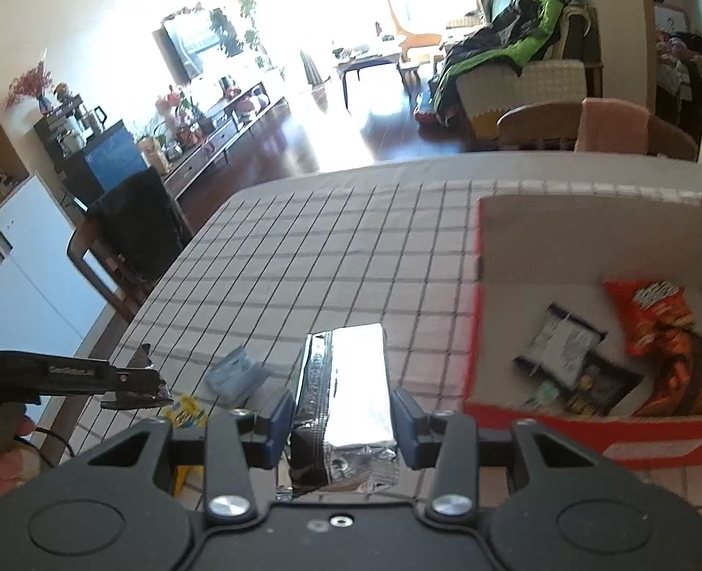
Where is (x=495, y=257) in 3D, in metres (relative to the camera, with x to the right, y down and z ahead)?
(0.145, -0.029, 0.362)

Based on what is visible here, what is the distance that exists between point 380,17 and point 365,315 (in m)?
4.464

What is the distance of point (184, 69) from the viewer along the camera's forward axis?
286.7cm

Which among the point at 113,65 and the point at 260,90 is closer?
the point at 113,65

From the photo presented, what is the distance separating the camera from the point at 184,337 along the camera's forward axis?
0.470m

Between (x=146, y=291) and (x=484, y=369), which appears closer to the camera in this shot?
(x=484, y=369)

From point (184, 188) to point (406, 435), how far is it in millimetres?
2887

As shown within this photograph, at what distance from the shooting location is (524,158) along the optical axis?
553mm

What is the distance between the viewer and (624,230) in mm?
290

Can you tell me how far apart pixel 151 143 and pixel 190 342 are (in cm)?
246.8

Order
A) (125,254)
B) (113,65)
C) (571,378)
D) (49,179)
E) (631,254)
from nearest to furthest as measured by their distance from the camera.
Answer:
(571,378)
(631,254)
(125,254)
(49,179)
(113,65)

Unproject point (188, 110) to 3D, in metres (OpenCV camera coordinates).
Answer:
(-1.395, -1.538, 2.834)

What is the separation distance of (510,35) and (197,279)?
1964mm

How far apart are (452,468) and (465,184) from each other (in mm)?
532

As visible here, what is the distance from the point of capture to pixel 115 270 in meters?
1.120

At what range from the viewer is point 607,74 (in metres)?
1.416

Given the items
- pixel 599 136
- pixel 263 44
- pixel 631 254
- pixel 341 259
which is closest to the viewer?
pixel 631 254

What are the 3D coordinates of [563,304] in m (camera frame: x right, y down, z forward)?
(0.212, 0.016, 0.337)

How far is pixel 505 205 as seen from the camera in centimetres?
32.2

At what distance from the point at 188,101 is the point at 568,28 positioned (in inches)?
116.16

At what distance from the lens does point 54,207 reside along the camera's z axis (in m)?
1.562

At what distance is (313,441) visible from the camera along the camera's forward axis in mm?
111

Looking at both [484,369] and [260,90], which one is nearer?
[484,369]
